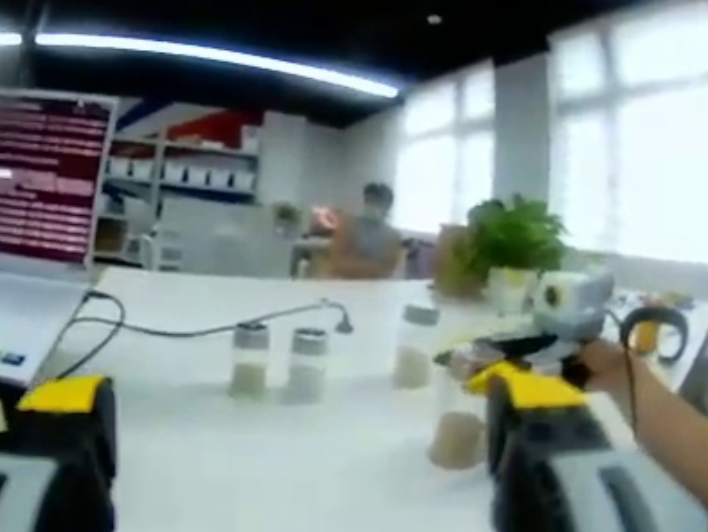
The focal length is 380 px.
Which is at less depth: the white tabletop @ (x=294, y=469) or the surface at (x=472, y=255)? the white tabletop @ (x=294, y=469)
